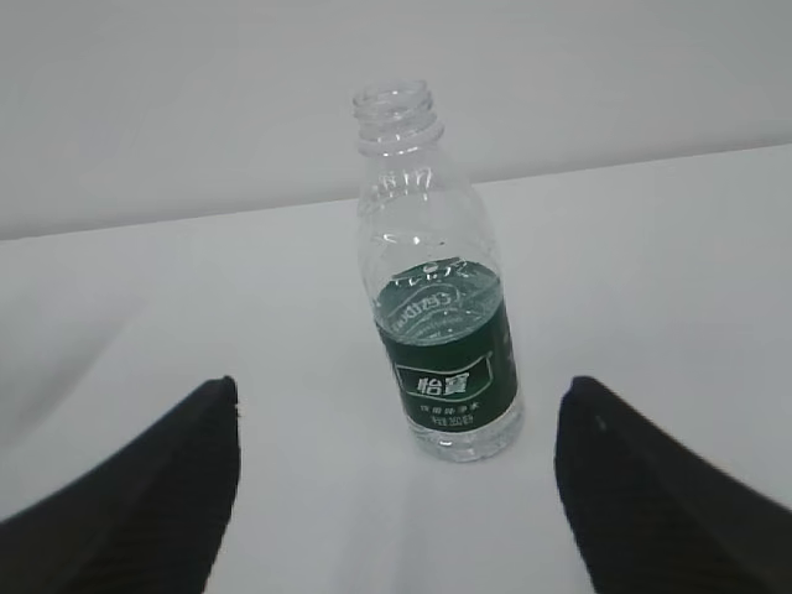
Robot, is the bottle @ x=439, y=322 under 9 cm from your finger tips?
no
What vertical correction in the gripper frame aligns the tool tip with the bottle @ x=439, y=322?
down 4.5 cm
